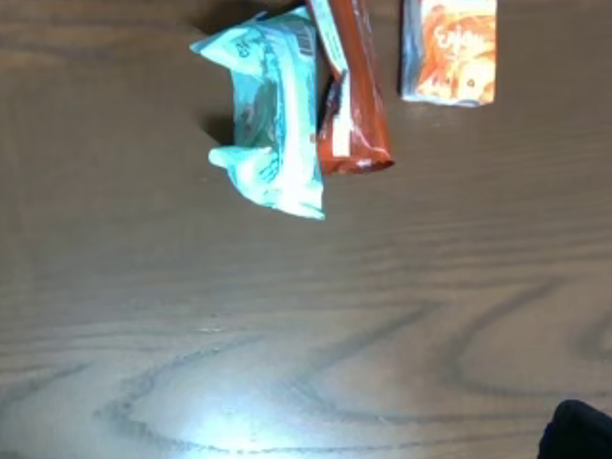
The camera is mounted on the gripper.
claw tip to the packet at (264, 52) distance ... 0.271 meters
